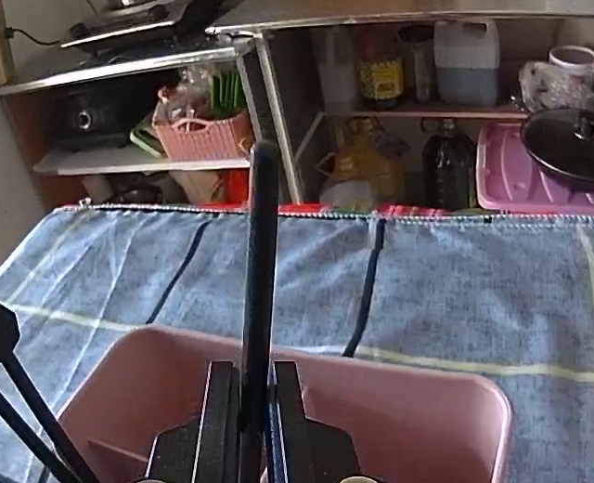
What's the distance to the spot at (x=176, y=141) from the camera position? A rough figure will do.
Approximately 125 cm.

